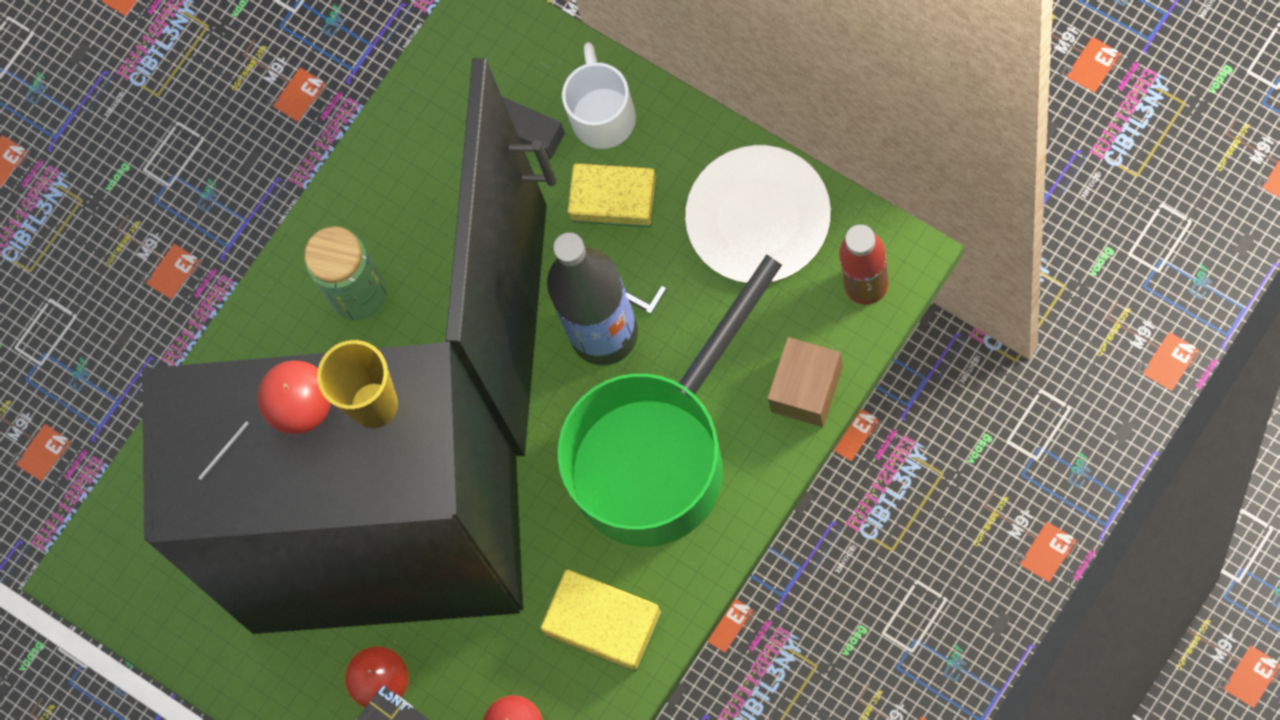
| the jar seen at (345,273) grip opening | 0.06 meters |
| the block seen at (805,382) width, estimated | 0.07 meters |
| sensor-to-block seen at (805,382) distance | 3.39 meters |
